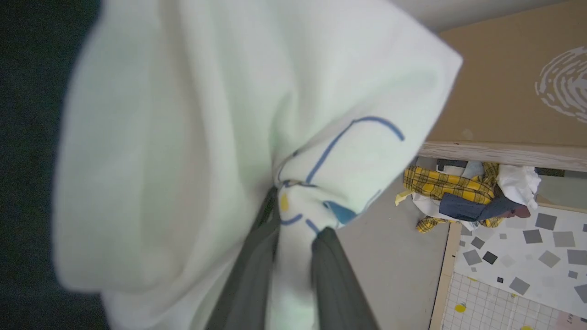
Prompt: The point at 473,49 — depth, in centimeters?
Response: 39.9 cm.

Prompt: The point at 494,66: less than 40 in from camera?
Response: Yes.

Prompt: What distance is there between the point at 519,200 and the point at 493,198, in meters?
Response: 0.095 m.

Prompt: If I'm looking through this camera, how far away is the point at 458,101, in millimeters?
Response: 426 mm.

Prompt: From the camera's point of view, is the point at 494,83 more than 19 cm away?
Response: Yes.

